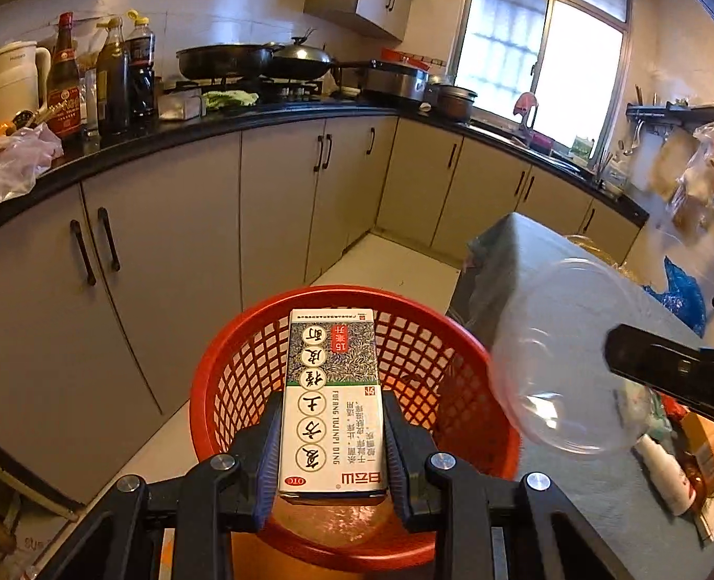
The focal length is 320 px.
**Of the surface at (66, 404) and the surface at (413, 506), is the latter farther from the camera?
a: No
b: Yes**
a

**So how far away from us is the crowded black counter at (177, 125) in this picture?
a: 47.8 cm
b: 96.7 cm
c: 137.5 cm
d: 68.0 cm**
a

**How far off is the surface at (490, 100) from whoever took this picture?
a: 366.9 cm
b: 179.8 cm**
b

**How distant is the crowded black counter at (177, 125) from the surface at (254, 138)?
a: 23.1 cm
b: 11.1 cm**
a

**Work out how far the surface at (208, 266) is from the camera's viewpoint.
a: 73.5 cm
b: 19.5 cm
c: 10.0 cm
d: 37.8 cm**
a

